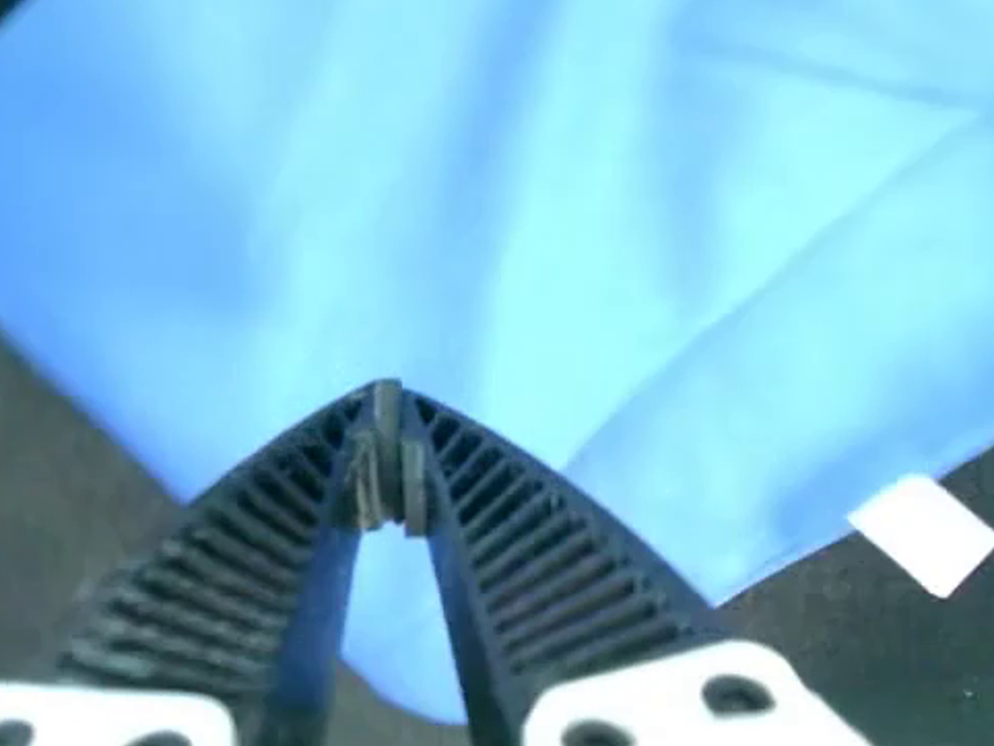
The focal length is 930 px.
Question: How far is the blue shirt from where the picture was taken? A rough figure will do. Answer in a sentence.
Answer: The camera is 18 cm from the blue shirt.

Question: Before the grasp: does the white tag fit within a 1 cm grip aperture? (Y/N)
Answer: N

